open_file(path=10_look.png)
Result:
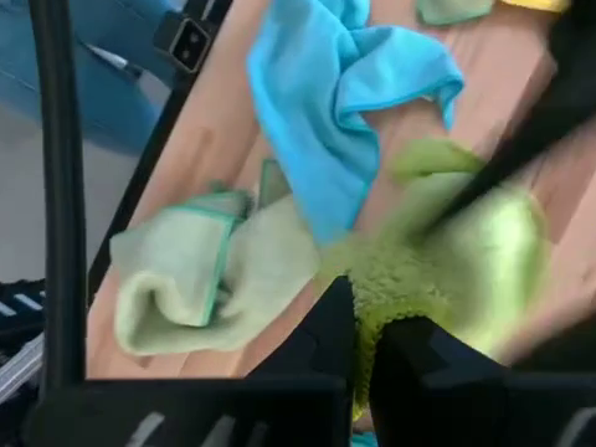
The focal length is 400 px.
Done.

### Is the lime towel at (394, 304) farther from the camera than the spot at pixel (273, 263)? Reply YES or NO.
NO

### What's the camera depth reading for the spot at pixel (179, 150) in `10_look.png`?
45.3 centimeters from the camera.

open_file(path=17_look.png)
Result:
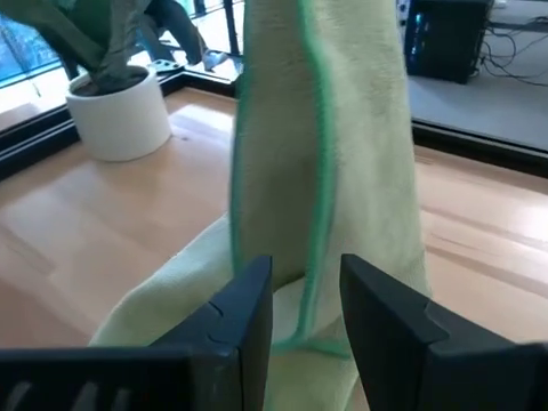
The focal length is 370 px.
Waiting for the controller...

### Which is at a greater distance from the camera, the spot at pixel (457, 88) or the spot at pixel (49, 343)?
That's the spot at pixel (457, 88).

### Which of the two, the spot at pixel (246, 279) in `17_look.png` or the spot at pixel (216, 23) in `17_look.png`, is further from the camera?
That would be the spot at pixel (216, 23) in `17_look.png`.

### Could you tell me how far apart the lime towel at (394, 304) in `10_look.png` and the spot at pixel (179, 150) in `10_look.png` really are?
My estimate is 41.1 centimeters.

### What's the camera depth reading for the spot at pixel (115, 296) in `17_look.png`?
Around 26.6 centimeters.

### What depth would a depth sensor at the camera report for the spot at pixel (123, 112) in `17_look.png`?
It's 38.1 centimeters away.

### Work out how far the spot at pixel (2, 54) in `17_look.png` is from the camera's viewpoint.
Its depth is about 265.5 centimeters.

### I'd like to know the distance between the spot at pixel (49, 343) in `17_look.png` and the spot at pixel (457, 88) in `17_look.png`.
It comes to 280.1 centimeters.

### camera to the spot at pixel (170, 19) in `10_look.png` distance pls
40.9 centimeters, roughly.

